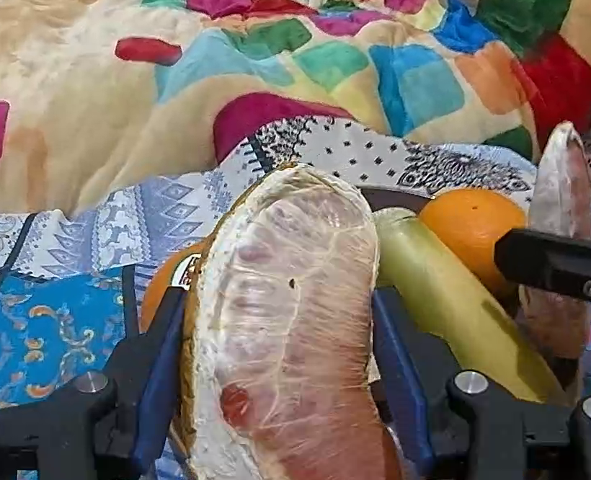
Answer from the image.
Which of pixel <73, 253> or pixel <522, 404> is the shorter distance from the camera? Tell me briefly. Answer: Looks like pixel <522, 404>.
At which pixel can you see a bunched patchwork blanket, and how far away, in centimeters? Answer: <209, 80>, 37.9 cm
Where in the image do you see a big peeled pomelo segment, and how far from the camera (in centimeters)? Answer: <292, 369>, 10.0 cm
